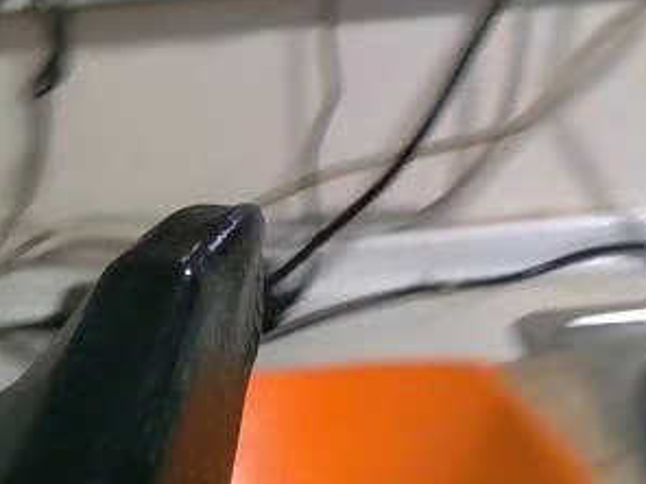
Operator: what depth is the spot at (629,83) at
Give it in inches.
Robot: 21.4 inches
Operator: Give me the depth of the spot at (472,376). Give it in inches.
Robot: 12.6 inches
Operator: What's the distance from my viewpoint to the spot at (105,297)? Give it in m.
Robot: 0.077 metres
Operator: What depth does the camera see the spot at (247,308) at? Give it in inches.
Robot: 3.9 inches
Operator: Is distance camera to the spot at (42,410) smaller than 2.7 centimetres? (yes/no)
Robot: no
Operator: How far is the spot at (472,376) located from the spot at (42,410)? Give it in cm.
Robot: 26.7 centimetres
